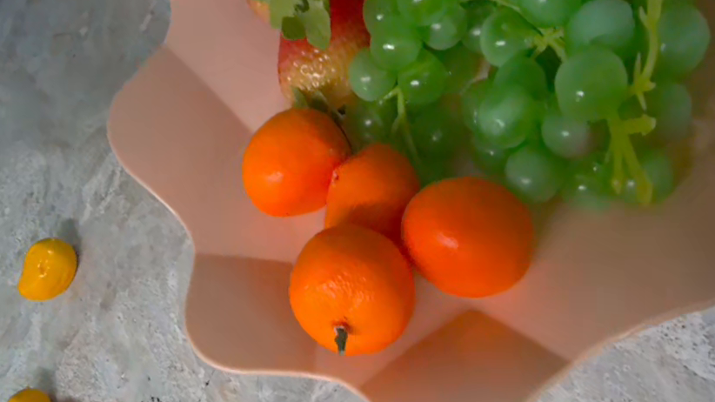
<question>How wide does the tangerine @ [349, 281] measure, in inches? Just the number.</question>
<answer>1.6</answer>
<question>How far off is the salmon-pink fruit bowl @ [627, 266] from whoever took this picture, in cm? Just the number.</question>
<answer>17.1</answer>
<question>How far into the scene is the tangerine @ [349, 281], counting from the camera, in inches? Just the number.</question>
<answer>7.2</answer>
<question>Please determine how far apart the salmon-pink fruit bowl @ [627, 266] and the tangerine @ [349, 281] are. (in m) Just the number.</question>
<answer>0.082</answer>
